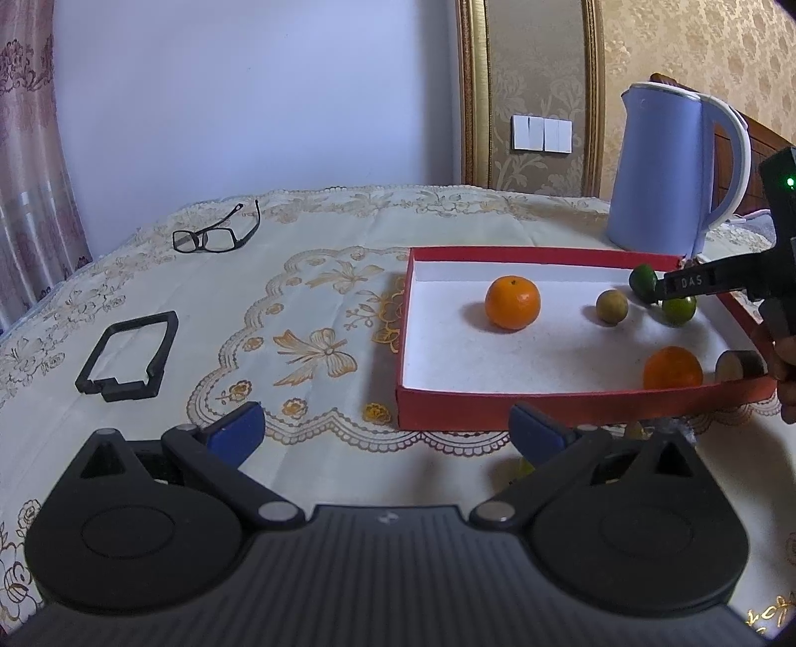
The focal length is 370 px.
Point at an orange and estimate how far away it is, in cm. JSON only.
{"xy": [512, 302], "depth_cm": 26.4}
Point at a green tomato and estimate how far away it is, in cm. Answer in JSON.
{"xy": [678, 311], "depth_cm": 25.7}
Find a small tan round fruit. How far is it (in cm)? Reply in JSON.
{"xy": [612, 304], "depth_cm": 27.0}
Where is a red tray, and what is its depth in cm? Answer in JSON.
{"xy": [462, 372], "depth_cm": 24.6}
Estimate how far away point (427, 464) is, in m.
0.187
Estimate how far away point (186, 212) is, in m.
0.690
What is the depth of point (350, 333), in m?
0.290
